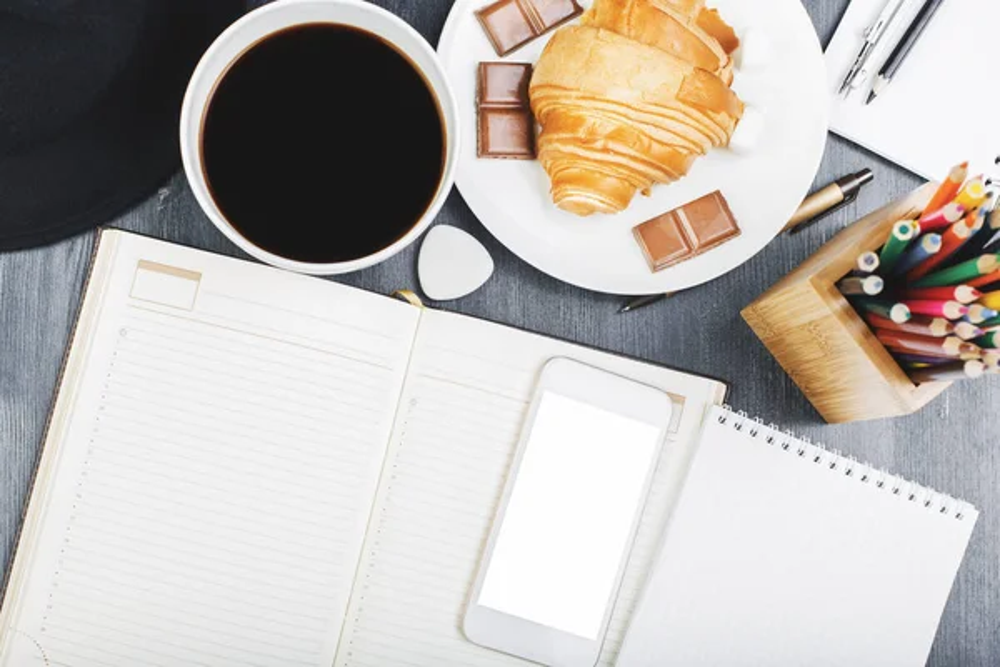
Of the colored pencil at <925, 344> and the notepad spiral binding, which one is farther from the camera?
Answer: the notepad spiral binding
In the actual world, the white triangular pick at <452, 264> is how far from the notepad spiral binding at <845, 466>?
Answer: 207 mm
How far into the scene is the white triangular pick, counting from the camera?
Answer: 618 mm
